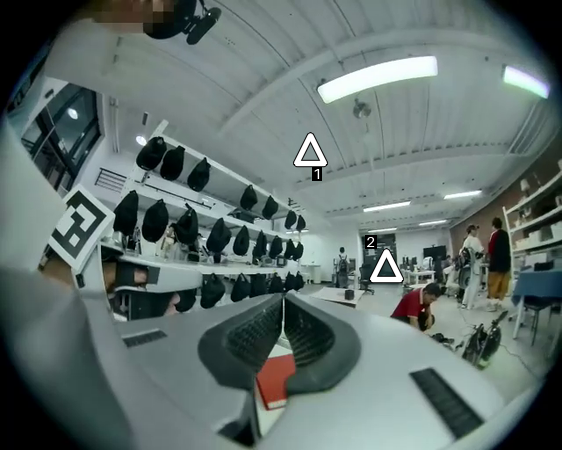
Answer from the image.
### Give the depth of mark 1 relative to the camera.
202 cm

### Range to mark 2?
416 cm

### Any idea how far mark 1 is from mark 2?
487 cm

